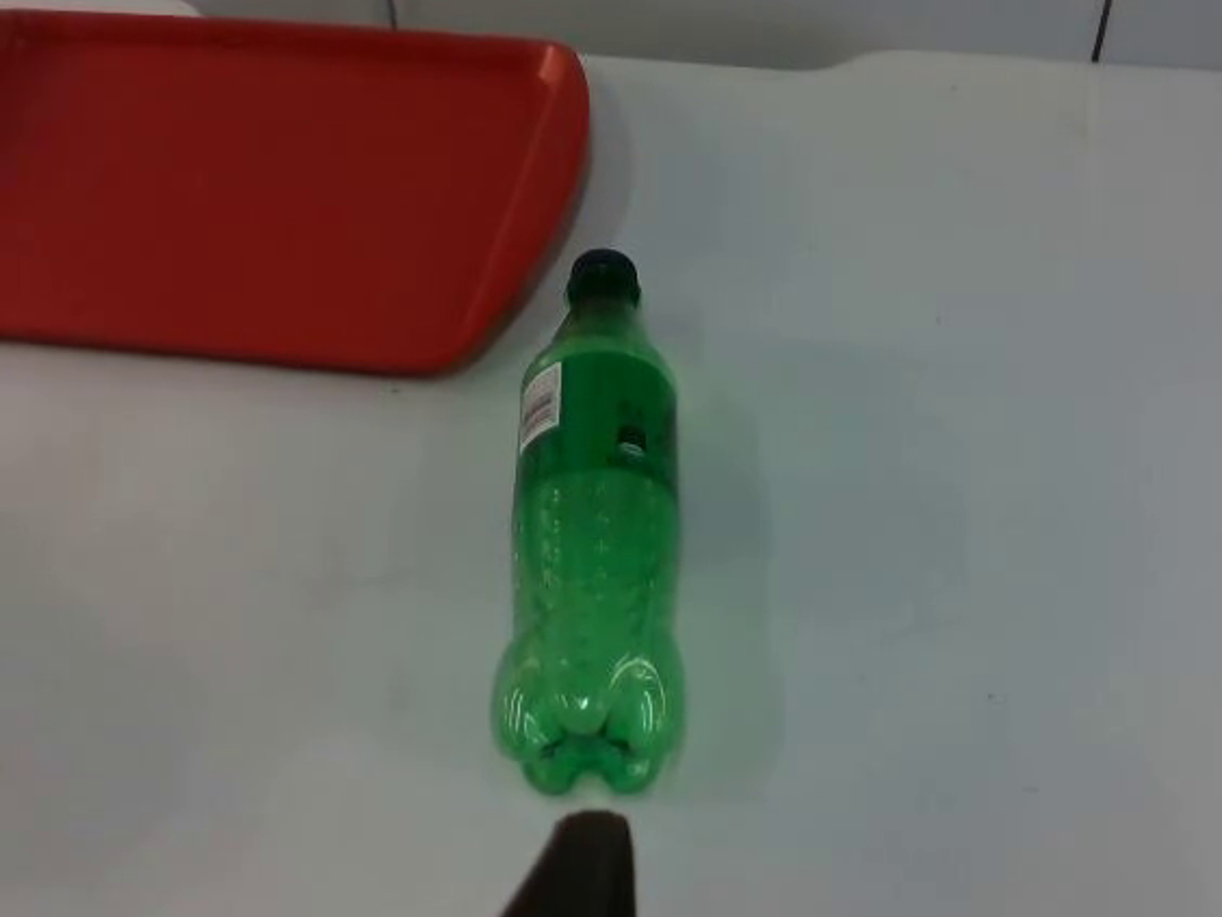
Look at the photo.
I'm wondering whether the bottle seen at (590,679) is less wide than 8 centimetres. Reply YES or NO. YES.
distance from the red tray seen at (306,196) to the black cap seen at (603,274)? 18.9 centimetres.
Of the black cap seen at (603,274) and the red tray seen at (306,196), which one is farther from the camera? The red tray.
